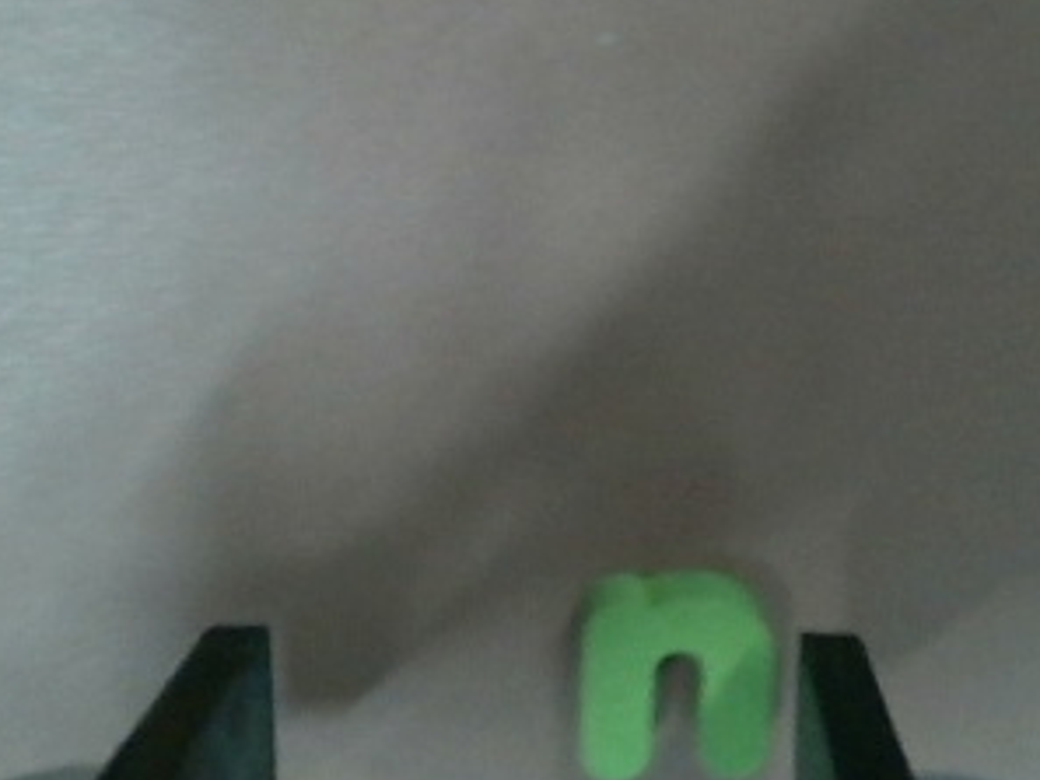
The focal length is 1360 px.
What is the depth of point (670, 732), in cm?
17.2
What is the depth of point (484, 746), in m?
0.17
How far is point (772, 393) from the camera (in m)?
0.17
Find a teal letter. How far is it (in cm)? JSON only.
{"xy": [674, 617], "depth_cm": 16.1}
